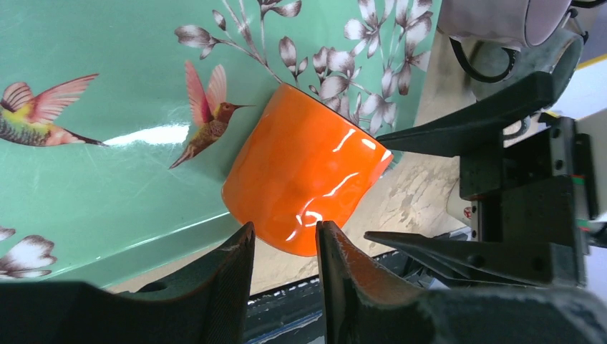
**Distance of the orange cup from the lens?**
0.169 m.

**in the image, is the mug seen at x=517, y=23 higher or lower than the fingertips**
Higher.

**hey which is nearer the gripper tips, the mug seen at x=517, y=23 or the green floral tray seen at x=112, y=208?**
The green floral tray.

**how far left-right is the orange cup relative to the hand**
0.009 m right.

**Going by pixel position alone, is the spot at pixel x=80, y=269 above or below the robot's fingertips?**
Below.

